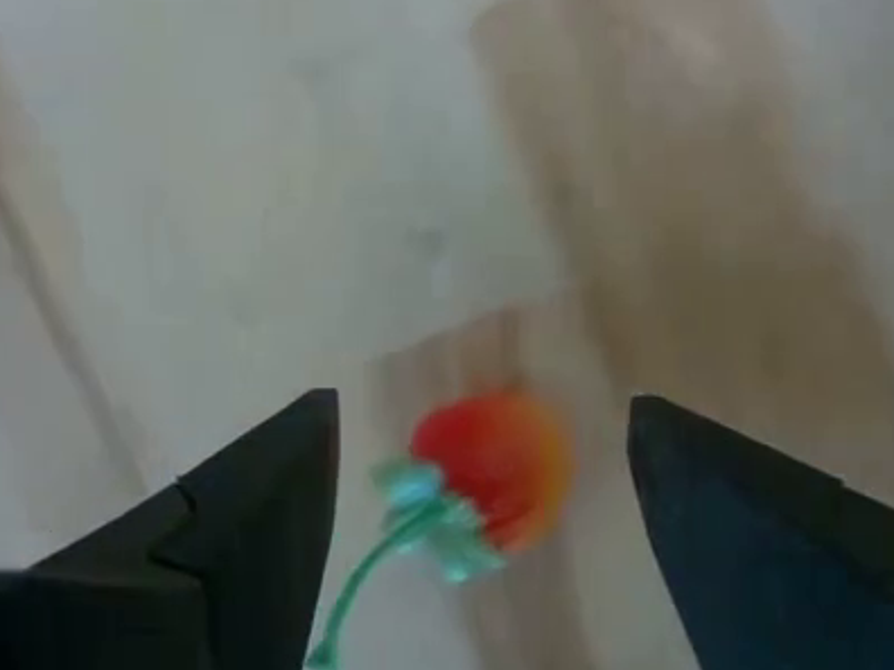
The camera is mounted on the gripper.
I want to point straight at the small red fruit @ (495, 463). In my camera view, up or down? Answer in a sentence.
For the fingers to point right at the small red fruit @ (495, 463), the wrist-cam view says move down.
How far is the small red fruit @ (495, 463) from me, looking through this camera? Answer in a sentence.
The z-distance from the camera to the small red fruit @ (495, 463) is 12 cm.
